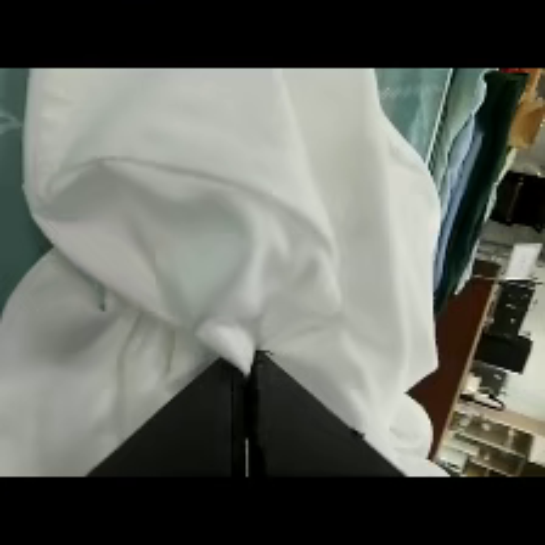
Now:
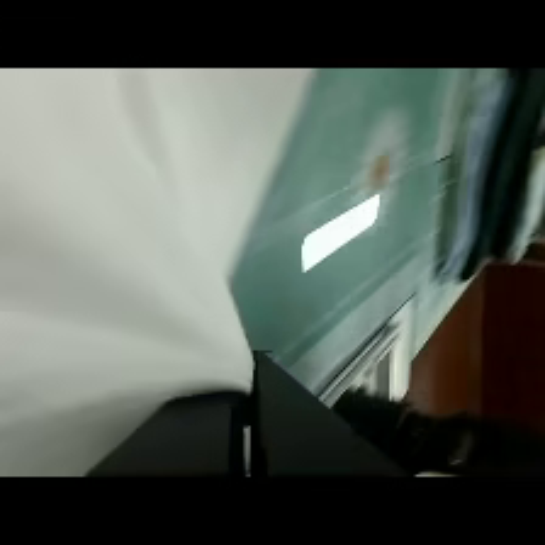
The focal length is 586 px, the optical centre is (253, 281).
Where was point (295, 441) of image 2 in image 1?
on the gripper
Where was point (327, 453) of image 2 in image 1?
on the gripper
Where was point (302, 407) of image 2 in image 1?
on the gripper
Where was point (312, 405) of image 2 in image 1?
on the gripper
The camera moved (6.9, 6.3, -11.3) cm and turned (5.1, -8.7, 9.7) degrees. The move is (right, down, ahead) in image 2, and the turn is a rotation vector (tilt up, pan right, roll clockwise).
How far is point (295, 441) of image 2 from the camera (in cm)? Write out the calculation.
In image 1: it moves with the camera, so can't triangulate
Depth ≈ 10.8 cm
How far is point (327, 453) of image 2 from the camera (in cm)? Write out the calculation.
In image 1: it moves with the camera, so can't triangulate
Depth ≈ 10.4 cm
